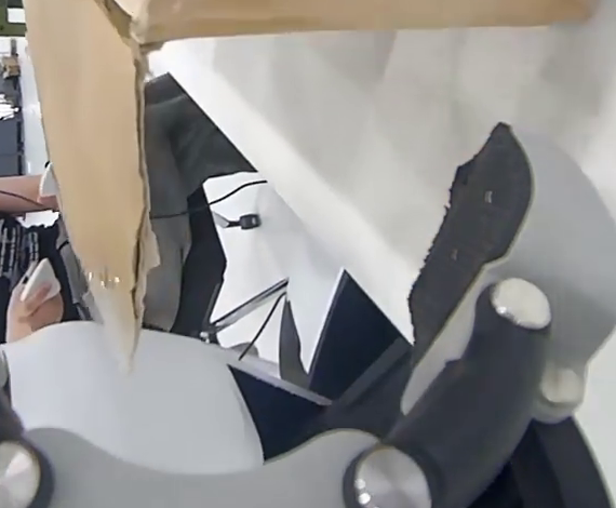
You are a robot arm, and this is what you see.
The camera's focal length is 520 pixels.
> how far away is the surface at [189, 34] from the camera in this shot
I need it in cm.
10.6
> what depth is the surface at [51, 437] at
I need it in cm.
6.3
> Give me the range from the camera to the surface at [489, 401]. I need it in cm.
7.1
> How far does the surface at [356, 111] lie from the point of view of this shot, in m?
0.298
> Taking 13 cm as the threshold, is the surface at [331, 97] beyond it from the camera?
yes
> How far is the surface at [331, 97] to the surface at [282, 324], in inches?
25.3
